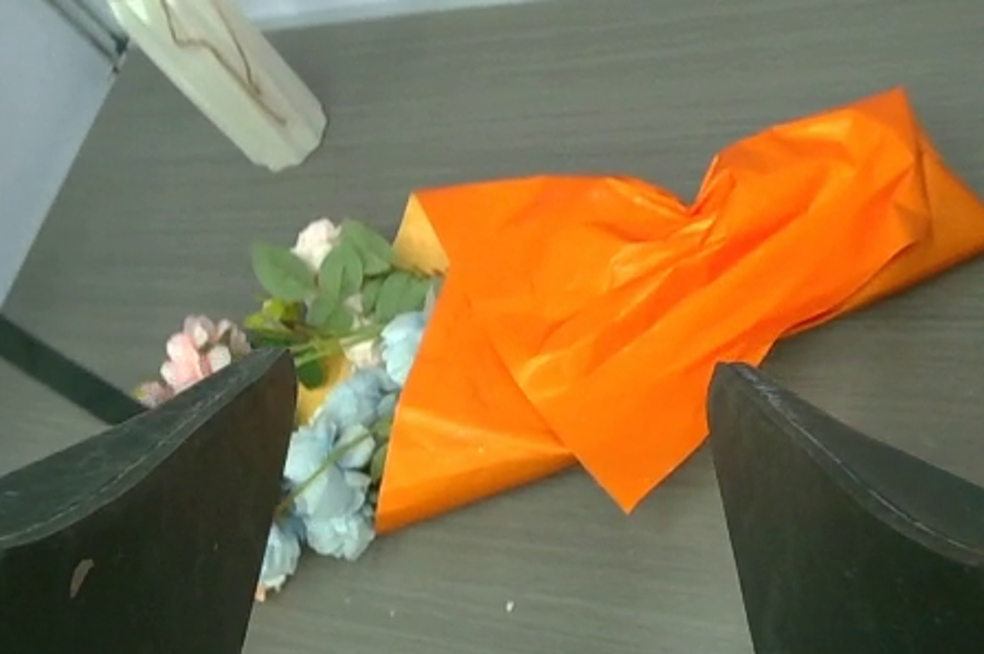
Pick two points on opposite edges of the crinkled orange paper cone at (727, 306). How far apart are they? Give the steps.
Physical span ~ 34.9 cm
Edge pixels: (413, 374), (976, 253)
Span in the image = sqrt((976 - 413)**2 + (374 - 253)**2) = 576 px
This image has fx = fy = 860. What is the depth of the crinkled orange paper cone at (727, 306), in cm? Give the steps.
Depth = focal length * physical span / span in the image = 860 * 34.9 / 576 = 52.1 cm
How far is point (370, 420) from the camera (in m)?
0.557
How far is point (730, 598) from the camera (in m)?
0.488
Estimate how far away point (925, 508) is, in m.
0.082
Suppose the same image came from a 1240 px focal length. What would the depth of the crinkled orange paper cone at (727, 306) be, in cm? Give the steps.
Depth = focal length * physical span / span in the image = 1240 * 34.9 / 576 = 75.1 cm
